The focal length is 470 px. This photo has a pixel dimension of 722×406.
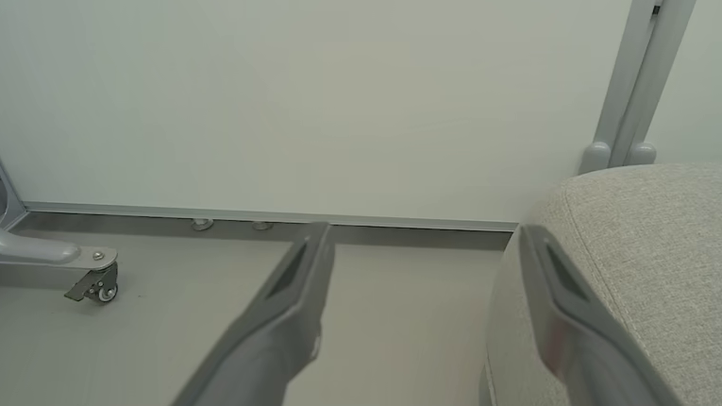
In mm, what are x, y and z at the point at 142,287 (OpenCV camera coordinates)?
(-344, 135, 771)

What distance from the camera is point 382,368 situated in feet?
2.051

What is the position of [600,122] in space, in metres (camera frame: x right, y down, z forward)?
(0.348, -0.117, 0.639)

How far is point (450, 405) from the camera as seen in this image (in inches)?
22.62

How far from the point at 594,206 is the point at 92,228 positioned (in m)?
0.876

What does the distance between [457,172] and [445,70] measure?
0.164 metres

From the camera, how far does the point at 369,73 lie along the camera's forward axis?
25.18 inches

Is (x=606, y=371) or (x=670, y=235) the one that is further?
(x=670, y=235)

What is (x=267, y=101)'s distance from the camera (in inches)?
26.77

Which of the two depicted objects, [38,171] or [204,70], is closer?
[204,70]

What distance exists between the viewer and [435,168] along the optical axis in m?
0.712

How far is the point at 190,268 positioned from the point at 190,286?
0.043 m

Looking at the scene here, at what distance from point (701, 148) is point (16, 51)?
1001 mm

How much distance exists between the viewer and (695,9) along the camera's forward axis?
21.37 inches

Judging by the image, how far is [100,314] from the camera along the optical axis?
2.391 feet

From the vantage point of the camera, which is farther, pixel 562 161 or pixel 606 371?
pixel 562 161

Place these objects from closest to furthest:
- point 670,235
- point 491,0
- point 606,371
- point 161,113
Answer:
1. point 606,371
2. point 670,235
3. point 491,0
4. point 161,113

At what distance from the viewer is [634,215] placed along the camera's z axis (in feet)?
1.096

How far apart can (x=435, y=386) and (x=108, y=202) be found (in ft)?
2.017

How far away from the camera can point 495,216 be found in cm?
75.0

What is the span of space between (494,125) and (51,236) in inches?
31.76

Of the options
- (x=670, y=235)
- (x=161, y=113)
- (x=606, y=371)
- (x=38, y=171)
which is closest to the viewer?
(x=606, y=371)

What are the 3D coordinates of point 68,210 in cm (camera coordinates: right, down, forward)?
(-50.1, 1.2, 84.0)
